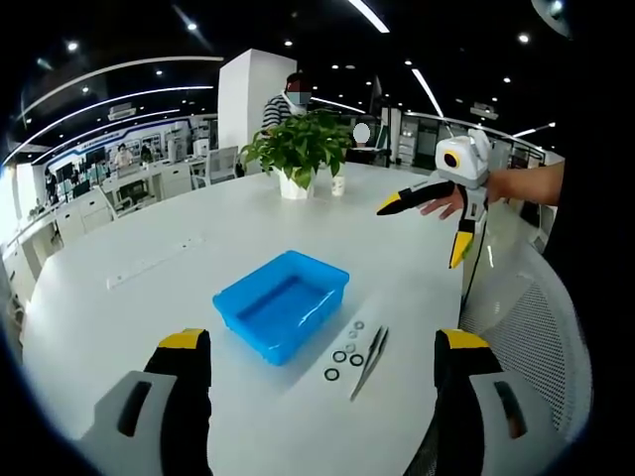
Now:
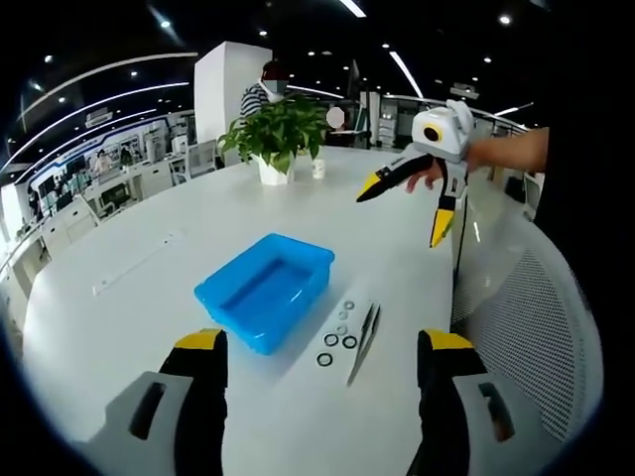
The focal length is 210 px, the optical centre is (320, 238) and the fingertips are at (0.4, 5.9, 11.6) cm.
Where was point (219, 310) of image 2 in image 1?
[235, 320]
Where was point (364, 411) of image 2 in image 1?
[365, 423]
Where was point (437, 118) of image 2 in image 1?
[456, 145]
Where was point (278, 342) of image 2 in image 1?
[290, 355]
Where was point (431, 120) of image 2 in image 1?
[450, 147]
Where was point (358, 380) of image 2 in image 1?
[362, 395]
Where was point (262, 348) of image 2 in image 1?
[274, 359]
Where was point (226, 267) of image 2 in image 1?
[245, 279]
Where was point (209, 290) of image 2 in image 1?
[227, 299]
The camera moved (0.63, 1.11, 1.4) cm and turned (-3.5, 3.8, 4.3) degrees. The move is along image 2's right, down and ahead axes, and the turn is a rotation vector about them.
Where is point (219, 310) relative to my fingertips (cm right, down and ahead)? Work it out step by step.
Same point in image 1: (235, 320)
Lens distortion: too large to triangulate
Depth ≈ 20.5 cm
Right of the camera ≈ -11.3 cm
Down from the camera ≈ 8.1 cm
Offset = (right, down, depth) − fingertips = (-11.3, 8.1, 20.5) − (0.4, 5.9, 11.6) = (-11.7, 2.2, 8.9) cm
Between the fingers? no
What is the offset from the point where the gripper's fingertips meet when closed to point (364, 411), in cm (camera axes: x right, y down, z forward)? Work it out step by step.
Same point in image 1: (365, 423)
Lens distortion: too large to triangulate
Depth ≈ 15.1 cm
Right of the camera ≈ 4.4 cm
Down from the camera ≈ 17.1 cm
Offset = (right, down, depth) − fingertips = (4.4, 17.1, 15.1) − (0.4, 5.9, 11.6) = (4.0, 11.2, 3.5) cm
Between the fingers? no
